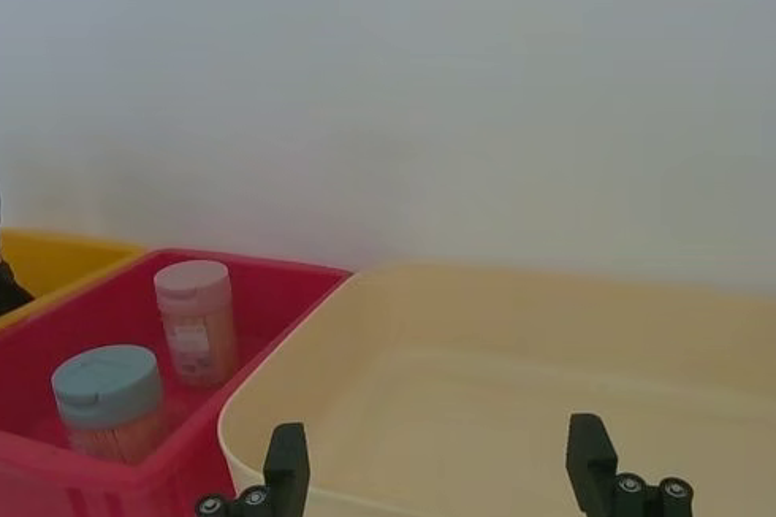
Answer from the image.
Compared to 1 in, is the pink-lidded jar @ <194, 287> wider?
Yes.
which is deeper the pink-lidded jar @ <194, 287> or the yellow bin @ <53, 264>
yellow bin
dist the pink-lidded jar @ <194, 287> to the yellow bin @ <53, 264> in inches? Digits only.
8.5
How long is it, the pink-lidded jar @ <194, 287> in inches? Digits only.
3.6
